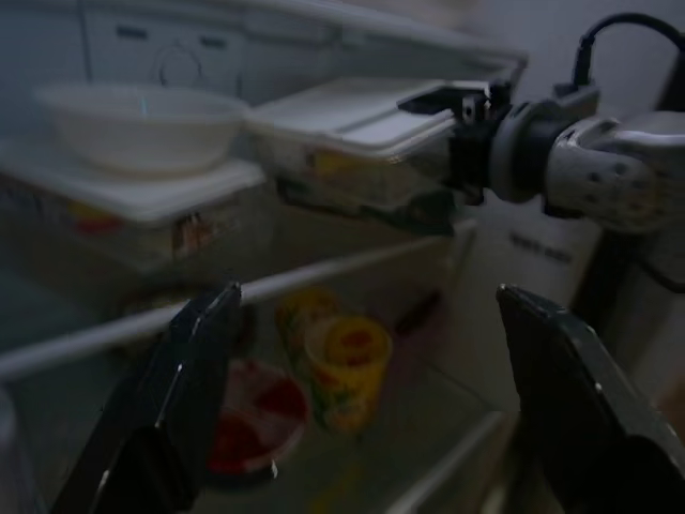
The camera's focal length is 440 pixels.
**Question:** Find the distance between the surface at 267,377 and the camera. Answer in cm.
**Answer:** 42.3 centimeters

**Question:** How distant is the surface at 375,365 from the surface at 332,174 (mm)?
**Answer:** 190 millimeters

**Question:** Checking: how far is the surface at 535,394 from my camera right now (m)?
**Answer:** 0.087 meters

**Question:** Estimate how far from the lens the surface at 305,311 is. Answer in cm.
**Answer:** 51.5 centimeters

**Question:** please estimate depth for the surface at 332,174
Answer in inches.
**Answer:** 13.3 inches

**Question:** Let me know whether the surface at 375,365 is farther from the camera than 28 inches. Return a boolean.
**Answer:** false

